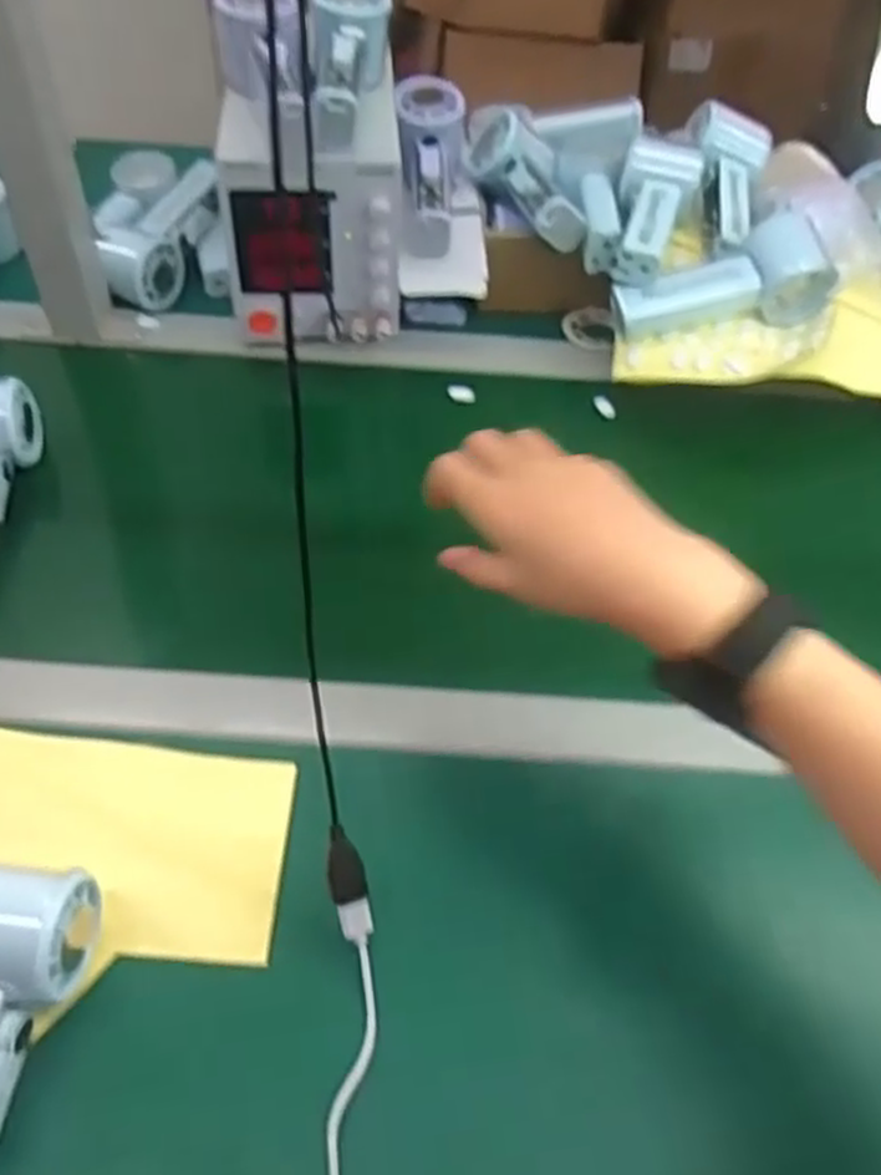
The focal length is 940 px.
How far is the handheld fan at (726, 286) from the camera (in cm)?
69.1
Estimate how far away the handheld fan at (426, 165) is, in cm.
74.9
